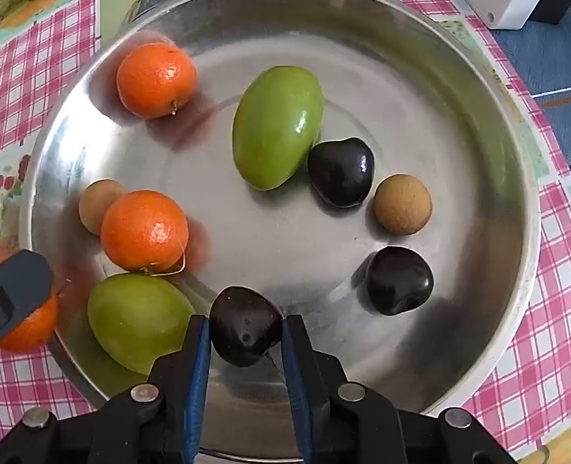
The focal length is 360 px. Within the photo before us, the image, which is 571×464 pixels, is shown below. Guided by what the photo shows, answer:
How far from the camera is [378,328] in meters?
0.148

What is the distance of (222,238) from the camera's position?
0.162 meters

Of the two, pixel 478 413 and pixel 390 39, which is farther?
pixel 390 39

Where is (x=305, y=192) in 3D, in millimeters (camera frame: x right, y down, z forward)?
(10, -18, 165)

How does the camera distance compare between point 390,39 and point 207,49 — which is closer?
point 390,39

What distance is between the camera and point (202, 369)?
90mm

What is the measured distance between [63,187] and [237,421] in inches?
5.67

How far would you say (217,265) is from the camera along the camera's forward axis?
0.522ft

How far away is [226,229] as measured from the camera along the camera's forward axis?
163mm

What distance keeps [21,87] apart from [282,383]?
0.869 feet

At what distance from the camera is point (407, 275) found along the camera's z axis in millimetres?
132

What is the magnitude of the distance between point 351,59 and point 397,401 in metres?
0.162

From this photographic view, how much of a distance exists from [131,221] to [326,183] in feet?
0.267

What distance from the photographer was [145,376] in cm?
13.5

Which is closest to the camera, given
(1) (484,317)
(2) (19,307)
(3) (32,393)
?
(2) (19,307)

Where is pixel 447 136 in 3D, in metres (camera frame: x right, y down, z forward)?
(0.078, -0.045, 0.153)

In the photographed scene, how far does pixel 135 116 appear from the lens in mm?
177
